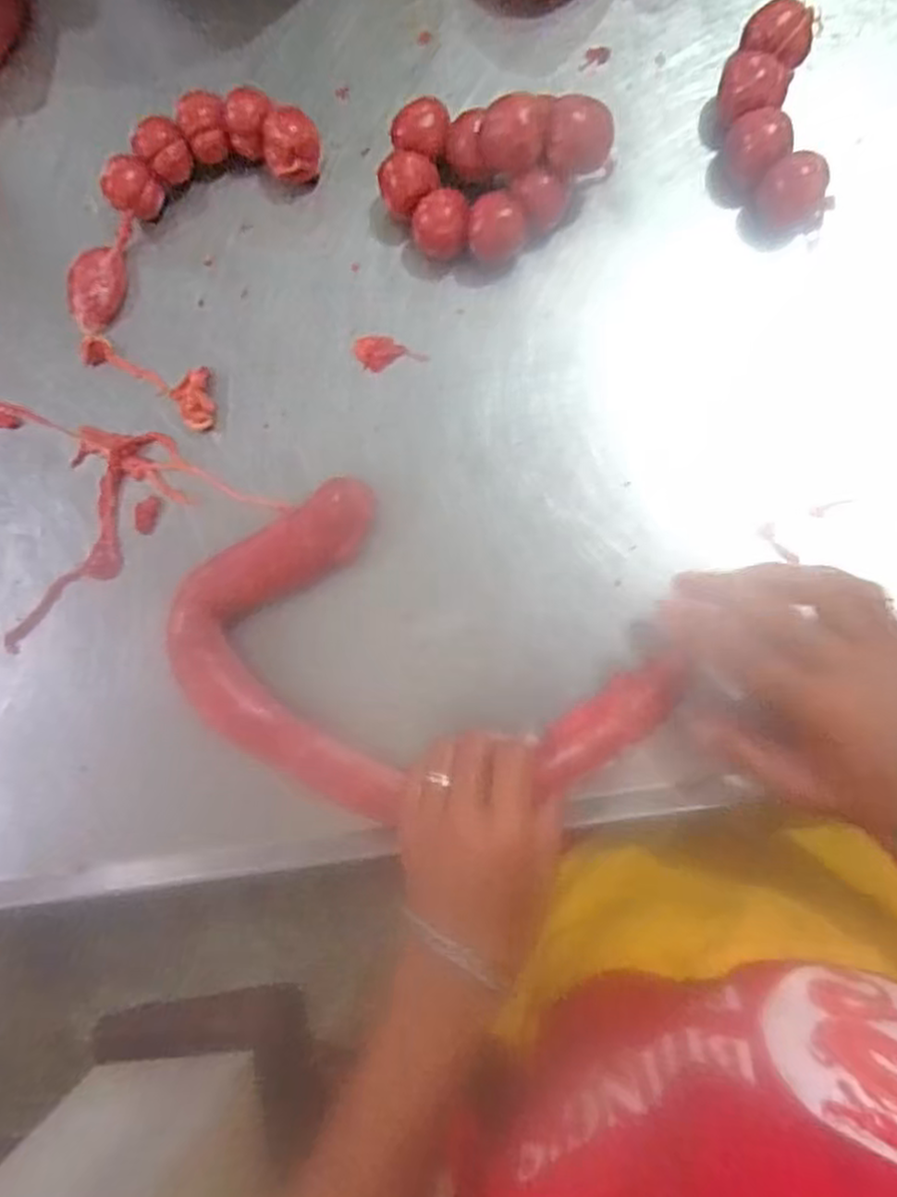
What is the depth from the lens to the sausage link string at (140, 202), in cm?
45.6
